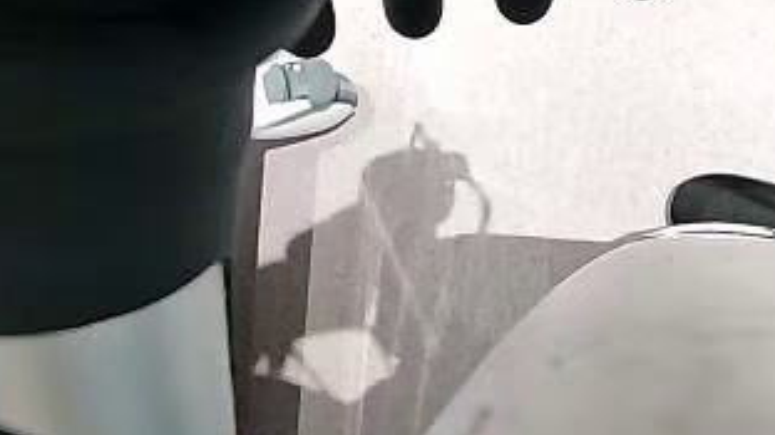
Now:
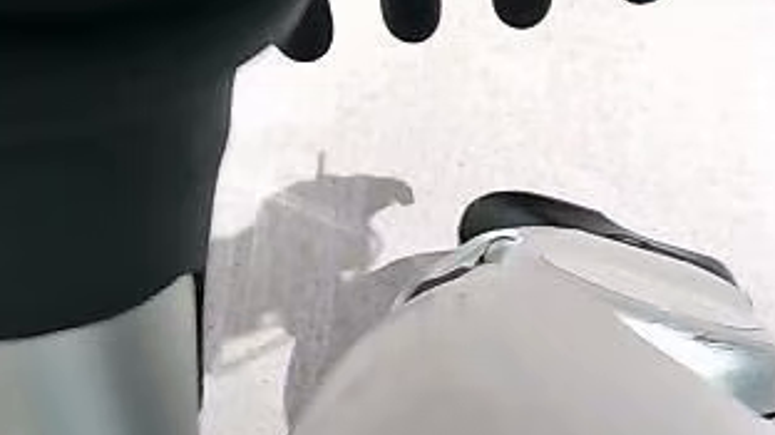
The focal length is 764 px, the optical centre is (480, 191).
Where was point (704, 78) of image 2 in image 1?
out of view
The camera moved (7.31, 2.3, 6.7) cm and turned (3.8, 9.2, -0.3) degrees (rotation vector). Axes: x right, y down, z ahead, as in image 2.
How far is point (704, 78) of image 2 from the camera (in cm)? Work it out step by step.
In image 1: out of view, so can't triangulate
Depth ≈ 57.9 cm
